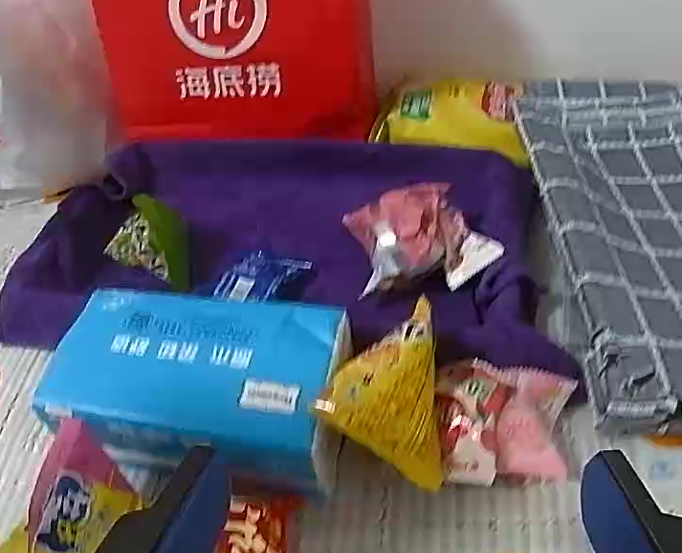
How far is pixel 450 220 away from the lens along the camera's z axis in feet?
1.294

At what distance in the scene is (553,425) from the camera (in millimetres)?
286

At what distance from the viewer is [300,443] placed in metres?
0.246

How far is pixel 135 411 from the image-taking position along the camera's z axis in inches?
10.36

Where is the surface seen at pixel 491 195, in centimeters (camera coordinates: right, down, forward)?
(10.8, -5.9, 41.3)

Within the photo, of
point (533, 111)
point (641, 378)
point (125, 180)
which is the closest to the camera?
point (641, 378)

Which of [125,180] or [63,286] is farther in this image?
[125,180]

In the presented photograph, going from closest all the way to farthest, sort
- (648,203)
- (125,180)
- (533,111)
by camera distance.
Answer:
(648,203) → (533,111) → (125,180)

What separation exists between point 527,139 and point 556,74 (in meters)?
0.179

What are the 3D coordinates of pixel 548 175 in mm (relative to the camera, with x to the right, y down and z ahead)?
(141, -71, 383)

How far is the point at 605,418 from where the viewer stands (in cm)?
28.0

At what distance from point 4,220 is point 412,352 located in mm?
447

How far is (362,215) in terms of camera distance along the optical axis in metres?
0.399

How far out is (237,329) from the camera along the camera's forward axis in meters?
0.292

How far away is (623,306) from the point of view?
307mm

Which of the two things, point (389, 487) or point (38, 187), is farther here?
point (38, 187)

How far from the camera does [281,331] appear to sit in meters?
0.290

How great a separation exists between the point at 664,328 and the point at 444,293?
13.9cm

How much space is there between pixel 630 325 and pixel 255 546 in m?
0.228

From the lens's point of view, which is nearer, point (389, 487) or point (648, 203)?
point (389, 487)

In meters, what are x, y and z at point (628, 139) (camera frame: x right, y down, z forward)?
(0.241, -0.119, 0.447)

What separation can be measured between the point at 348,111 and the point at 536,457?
317mm

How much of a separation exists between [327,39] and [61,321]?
28.2 cm
